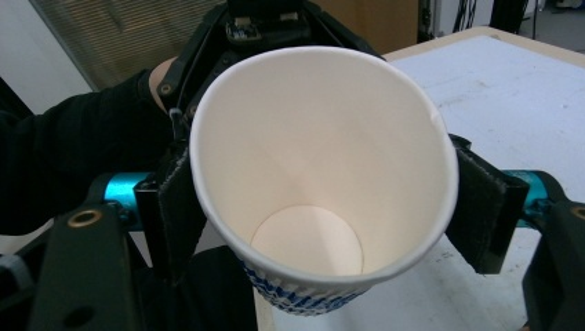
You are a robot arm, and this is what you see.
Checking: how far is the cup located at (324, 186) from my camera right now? 14.1 cm
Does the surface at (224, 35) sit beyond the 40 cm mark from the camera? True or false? False
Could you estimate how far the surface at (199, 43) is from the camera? 16.3 cm
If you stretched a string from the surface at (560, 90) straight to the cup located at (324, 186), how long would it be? 46.1 cm
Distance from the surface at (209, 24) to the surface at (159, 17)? 236.6 cm
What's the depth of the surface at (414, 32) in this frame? 201.8 cm
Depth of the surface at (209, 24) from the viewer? 17.1 cm
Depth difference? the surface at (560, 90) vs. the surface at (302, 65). 30.8 cm
